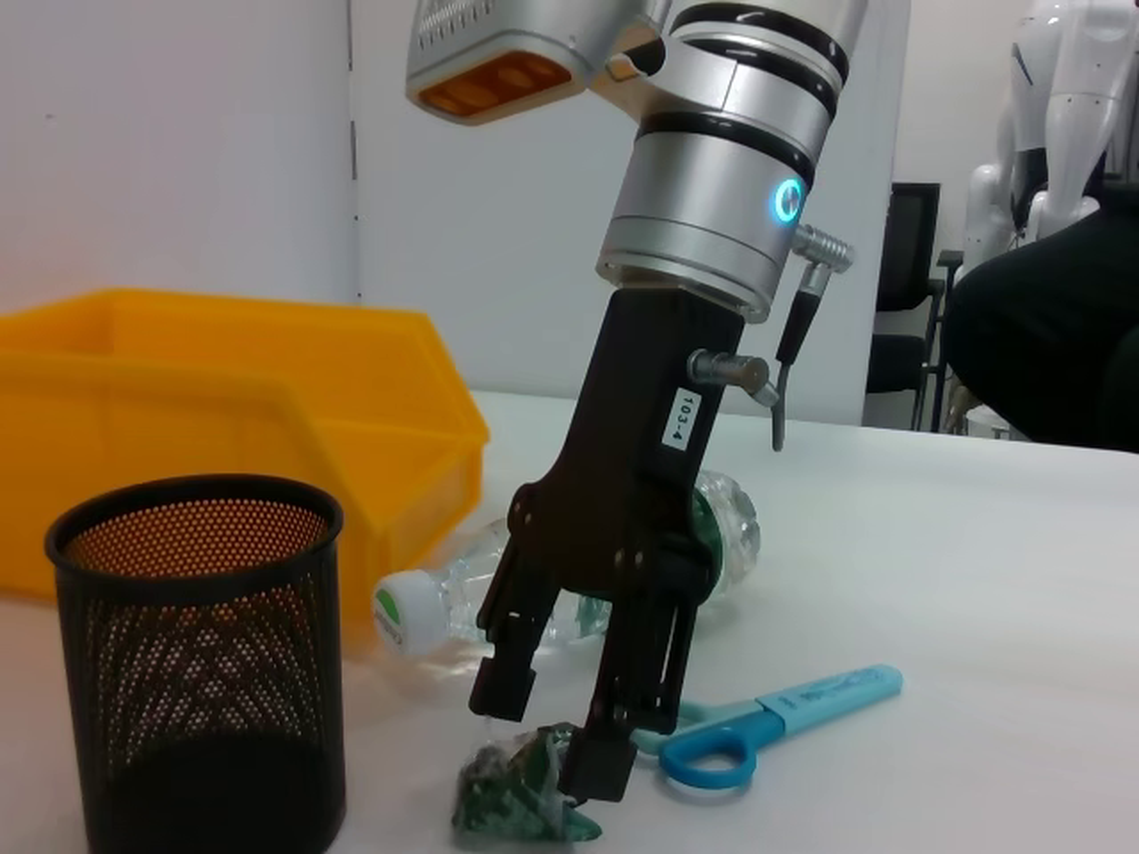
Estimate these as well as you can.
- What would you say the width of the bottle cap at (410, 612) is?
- 29 millimeters
